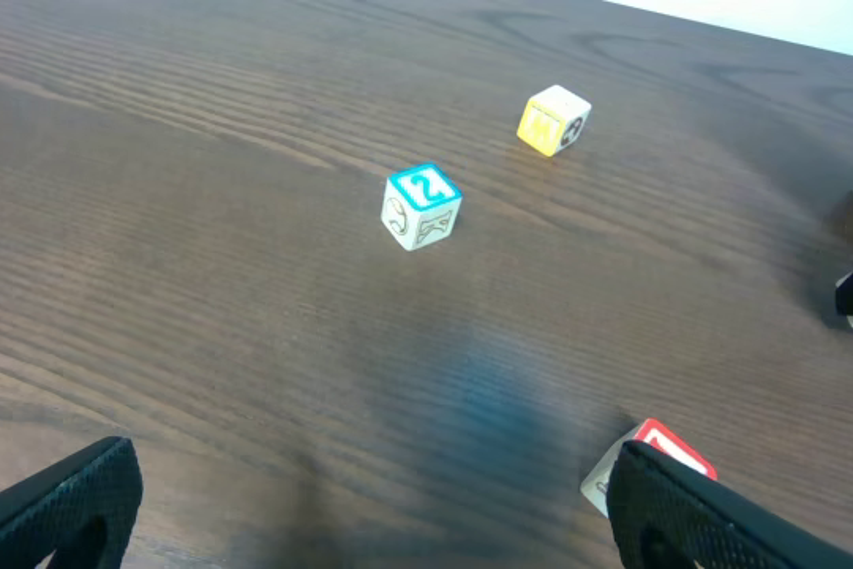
Prompt: Could you estimate how far the pale block near (420, 192) is from the fingertips of the gripper? A rough figure will do. Spell it out.
Response: Nineteen centimetres.

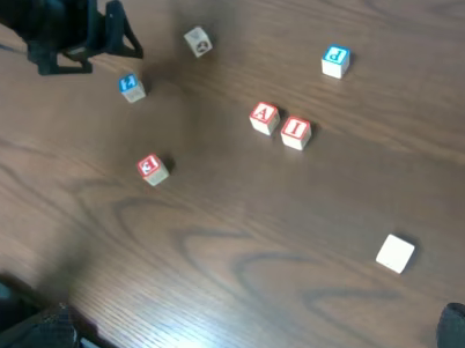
Prompt: Could you estimate how far the pale block near (393, 257) is from the fingertips of the gripper? A rough figure will do. Spell it out.
Response: Thirty-six centimetres.

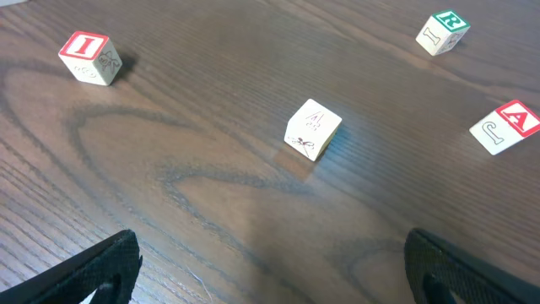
Prompt: Could you estimate how far the pale block near (89, 55) is from the fingertips of the gripper? A rough figure will do. Spell it out.
Response: Twenty-two centimetres.

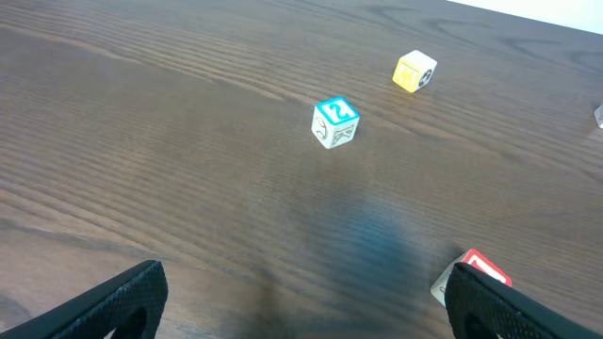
Prompt: Could you estimate how far the pale block near (335, 118) is from the fingertips of the gripper? A rough figure will do. Spell it out.
Response: Eighteen centimetres.

